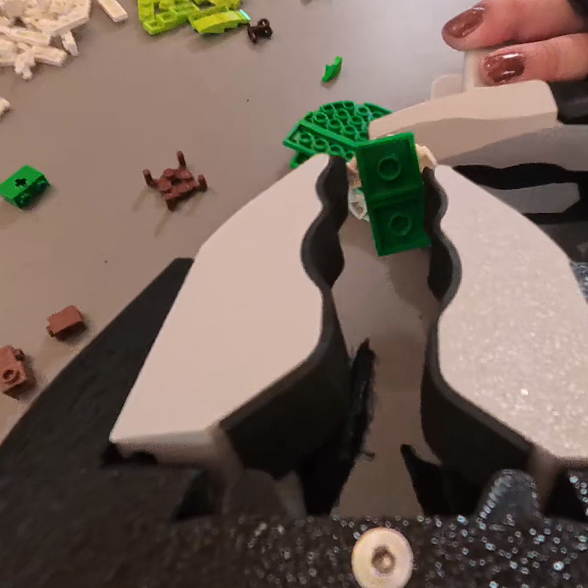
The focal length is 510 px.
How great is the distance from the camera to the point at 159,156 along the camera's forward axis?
9.80 inches

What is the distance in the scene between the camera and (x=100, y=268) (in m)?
0.226

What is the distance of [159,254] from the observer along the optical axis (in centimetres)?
22.8

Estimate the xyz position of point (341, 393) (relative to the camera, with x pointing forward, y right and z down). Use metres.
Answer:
(0.085, 0.008, 0.015)

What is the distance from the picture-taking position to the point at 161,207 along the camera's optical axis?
0.781ft

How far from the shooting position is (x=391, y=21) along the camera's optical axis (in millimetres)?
293

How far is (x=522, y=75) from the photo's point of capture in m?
0.137

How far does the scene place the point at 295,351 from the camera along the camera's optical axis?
7.8 cm

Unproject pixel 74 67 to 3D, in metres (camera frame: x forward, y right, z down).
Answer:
(0.270, -0.113, -0.121)

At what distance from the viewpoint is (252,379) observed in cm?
7.6

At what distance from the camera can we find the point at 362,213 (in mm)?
236
